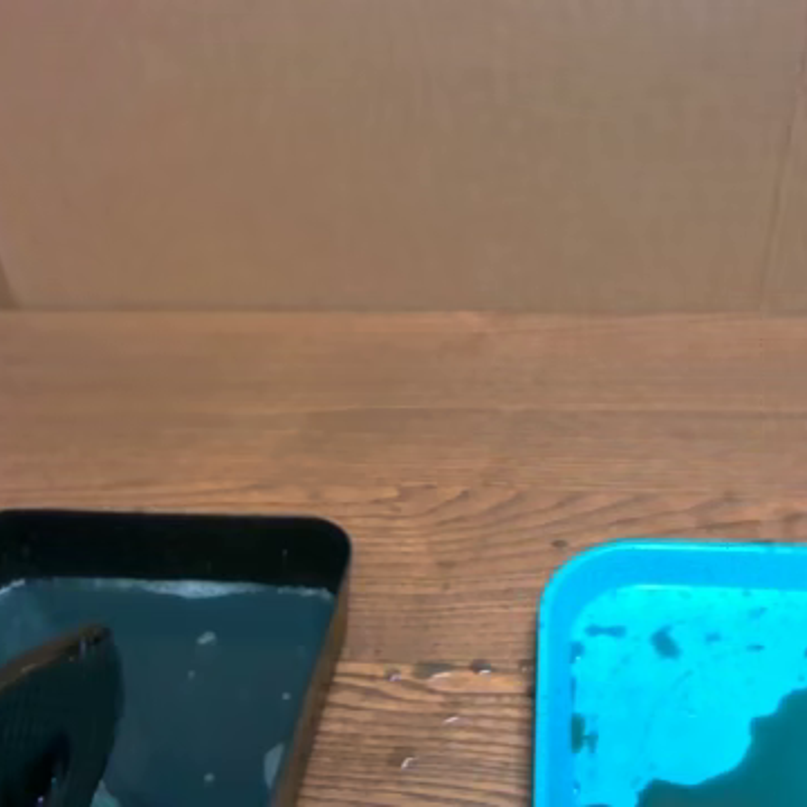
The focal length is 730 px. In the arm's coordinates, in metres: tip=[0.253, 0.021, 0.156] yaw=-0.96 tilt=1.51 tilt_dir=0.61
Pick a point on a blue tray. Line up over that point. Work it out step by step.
Blue tray: at (689, 628)
Going straight down, the gripper lands: below the picture
Offset right in the picture ≈ 0.088 m
Offset up in the picture ≈ 0.153 m
Picture right, in the arm's axes = (cos(yaw), sin(yaw)) = (cos(-0.96), sin(-0.96)) = (0.574, -0.819)
Picture up, in the arm's axes = (-sin(yaw), cos(yaw)) = (0.819, 0.574)
Move = offset right × picture right + offset up × picture up = 0.088 × (0.574, -0.819) + 0.153 × (0.819, 0.574) = (0.176, 0.016) m
New position = tip + move = (0.253, 0.021) + (0.176, 0.016) = (0.429, 0.037) m
Distance to move = √(0.176² + 0.016²) = 0.177 m
Lined up already (within 0.02 m)? 0.177 ≥ 0.02, so no
